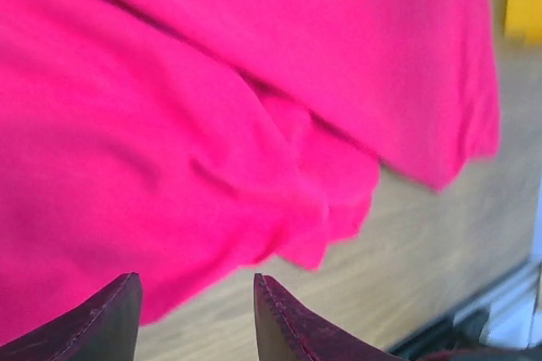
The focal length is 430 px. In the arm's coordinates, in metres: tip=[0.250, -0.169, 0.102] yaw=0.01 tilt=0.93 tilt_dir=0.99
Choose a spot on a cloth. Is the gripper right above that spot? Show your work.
Cloth: pixel (76, 127)
Where the gripper would land: (108, 249)
Error right in the picture: about -0.013 m
Error up in the picture: about 0.058 m
Picture right, in the arm's axes = (cos(yaw), sin(yaw)) = (cos(0.01), sin(0.01)) = (1.000, 0.010)
Picture up, in the arm's axes = (-sin(yaw), cos(yaw)) = (-0.010, 1.000)
Move = error right * picture right + error up * picture up = -0.013 * (1.000, 0.010) + 0.058 * (-0.010, 1.000) = (-0.014, 0.058) m
Target = tip + move = (0.250, -0.169) + (-0.014, 0.058) = (0.236, -0.111) m
Distance to move = sqrt((-0.014)^2 + 0.058^2) = 0.060 m
Lined up (within 0.02 m)? 0.060 >= 0.02, so no
